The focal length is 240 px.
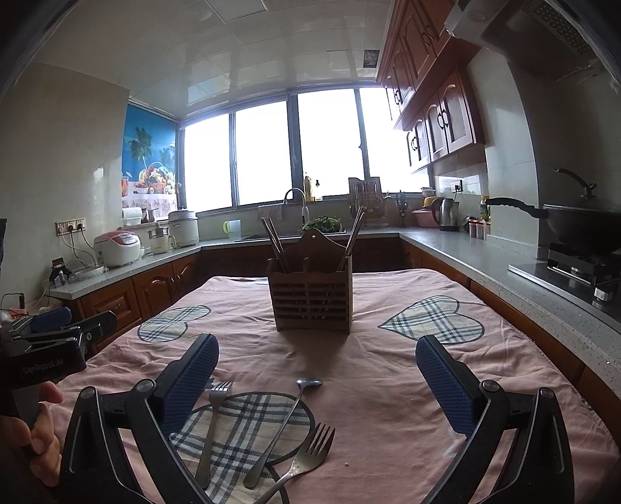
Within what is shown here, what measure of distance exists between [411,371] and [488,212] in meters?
1.257

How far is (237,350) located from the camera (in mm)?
375

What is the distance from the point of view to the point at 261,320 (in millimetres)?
492

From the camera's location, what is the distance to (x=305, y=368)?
1.055 feet

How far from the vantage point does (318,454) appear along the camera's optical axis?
0.577 feet

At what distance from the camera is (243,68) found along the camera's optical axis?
143.9 cm

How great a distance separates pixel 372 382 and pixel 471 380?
0.233m

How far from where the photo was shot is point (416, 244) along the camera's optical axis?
1089mm

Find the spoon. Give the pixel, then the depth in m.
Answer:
(283,421), 0.222 m

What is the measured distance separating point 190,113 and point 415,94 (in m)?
2.397

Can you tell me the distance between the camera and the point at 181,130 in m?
2.141

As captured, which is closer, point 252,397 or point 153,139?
point 252,397

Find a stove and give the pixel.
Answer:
(572, 266)

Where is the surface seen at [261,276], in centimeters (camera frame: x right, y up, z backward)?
(-38.3, -7.4, -165.2)

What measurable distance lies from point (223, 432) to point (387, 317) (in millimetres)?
366

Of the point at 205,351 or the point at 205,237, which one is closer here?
the point at 205,351

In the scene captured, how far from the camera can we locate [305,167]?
218.0cm

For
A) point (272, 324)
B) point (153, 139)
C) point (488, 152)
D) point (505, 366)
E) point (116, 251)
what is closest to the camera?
point (505, 366)

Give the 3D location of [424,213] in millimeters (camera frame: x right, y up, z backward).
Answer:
(851, 410, -1696)

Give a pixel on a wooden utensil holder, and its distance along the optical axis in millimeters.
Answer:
[313,299], 417 millimeters
